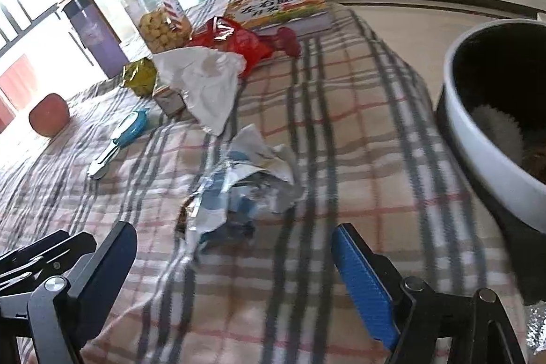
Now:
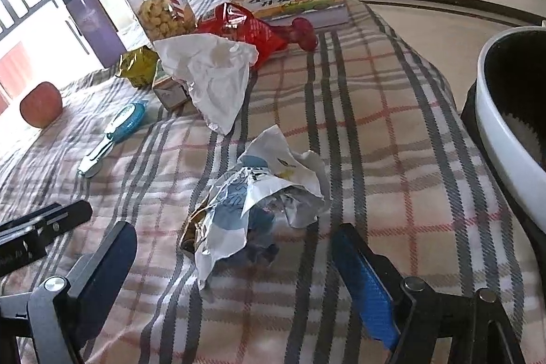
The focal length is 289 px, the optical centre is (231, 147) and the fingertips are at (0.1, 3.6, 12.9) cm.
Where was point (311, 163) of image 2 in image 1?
[284, 154]
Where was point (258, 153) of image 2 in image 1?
[241, 149]
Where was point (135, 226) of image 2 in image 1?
[137, 222]
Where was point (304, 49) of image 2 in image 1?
[289, 56]
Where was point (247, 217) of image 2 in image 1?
[225, 198]
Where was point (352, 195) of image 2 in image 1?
[325, 183]
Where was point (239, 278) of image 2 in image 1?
[225, 254]
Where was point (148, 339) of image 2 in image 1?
[148, 314]
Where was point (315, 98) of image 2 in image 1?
[295, 99]
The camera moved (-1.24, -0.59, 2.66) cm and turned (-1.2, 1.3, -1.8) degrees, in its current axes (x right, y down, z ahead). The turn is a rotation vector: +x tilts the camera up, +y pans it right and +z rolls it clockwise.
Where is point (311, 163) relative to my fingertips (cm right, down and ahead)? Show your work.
In image 1: (284, 154)
Lens distortion: small
With the camera's turn undone = (284, 154) rotated by (1.2, -1.3, 1.8) degrees = (277, 149)
Parallax in x = 277 - 311 = -34 px
Pixels from centre = 277 - 231 = 46 px
Depth = (focal length × move right - pixels from centre × move ahead) / parallax = (289 × (-1.24) - 46 × 2.66) / (-34) = (-358.36 - 122.36) / (-34) = -480.72 / (-34) = 14.1 cm
Right of the camera = (x - centre x) × depth / focal length = (311 - 231) × 14.1 / 289 = 3.9 cm
Down from the camera = (y - centre y) × depth / focal length = (163 - 147) × 14.1 / 289 = 0.8 cm
Offset = (right, down, depth) - fingertips = (3.9, 0.8, 14.1) - (0.1, 3.6, 12.9) = (3.8, -2.8, 1.2) cm
Is that point where the fingertips would close? no
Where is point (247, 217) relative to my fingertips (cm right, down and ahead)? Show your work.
In image 1: (225, 198)
Lens distortion: small
With the camera's turn undone = (225, 198) rotated by (1.2, -1.3, 1.8) degrees = (217, 192)
Parallax in x = 217 - 247 = -30 px
Pixels from centre = 217 - 231 = -14 px
Depth = (focal length × move right - pixels from centre × move ahead) / parallax = (289 × (-1.24) - (-14) × 2.66) / (-30) = (-358.36 - (-37.24)) / (-30) = -321.12 / (-30) = 10.7 cm
Right of the camera = (x - centre x) × depth / focal length = (247 - 231) × 10.7 / 289 = 0.6 cm
Down from the camera = (y - centre y) × depth / focal length = (217 - 147) × 10.7 / 289 = 2.6 cm
Offset = (right, down, depth) - fingertips = (0.6, 2.6, 10.7) - (0.1, 3.6, 12.9) = (0.5, -1.0, -2.2) cm
Is that point where the fingertips would close? maybe
